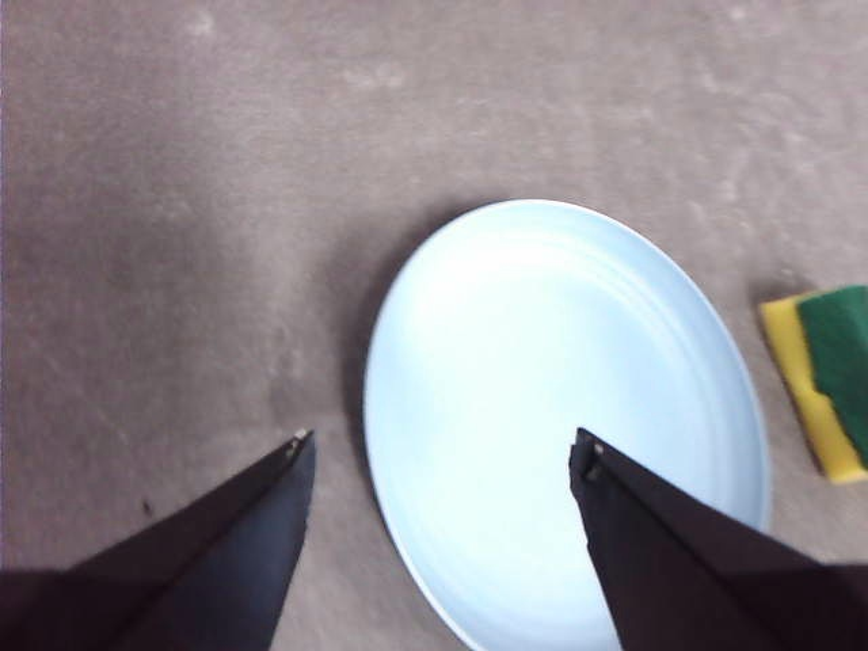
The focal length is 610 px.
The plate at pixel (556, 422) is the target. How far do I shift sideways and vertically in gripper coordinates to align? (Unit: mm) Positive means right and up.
[+51, -68]
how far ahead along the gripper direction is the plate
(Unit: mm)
134
